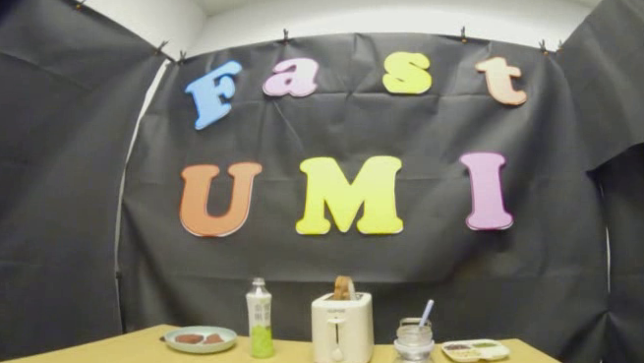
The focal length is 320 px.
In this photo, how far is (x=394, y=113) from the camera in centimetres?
110.8

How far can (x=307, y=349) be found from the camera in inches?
27.92

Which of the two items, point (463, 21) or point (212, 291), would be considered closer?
point (212, 291)

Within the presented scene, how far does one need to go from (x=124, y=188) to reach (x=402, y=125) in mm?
1144

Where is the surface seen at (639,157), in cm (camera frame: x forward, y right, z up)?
(58.0, 90.6, 16.5)

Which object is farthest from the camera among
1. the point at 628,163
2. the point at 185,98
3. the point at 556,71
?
the point at 185,98

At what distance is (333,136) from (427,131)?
1.069 feet

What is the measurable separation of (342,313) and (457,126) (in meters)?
0.83

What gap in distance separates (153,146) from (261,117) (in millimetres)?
500

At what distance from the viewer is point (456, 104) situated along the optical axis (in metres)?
1.08

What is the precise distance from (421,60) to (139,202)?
129.4cm

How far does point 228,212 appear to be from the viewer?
1074 millimetres

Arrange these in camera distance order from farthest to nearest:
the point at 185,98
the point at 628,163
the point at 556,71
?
the point at 185,98 → the point at 556,71 → the point at 628,163

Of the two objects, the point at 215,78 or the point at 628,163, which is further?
the point at 215,78

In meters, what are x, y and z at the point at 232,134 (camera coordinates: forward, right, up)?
(1.200, -0.352, 0.223)

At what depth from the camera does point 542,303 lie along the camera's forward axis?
720 millimetres

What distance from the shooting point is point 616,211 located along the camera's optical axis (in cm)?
66.7

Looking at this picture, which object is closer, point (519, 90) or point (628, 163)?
point (628, 163)

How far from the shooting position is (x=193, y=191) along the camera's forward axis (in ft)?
3.71

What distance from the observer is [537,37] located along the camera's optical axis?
1.19 m

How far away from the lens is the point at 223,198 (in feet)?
3.61

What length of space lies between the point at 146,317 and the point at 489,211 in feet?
4.28

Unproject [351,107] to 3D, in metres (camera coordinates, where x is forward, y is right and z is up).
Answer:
(1.149, 0.097, 0.317)
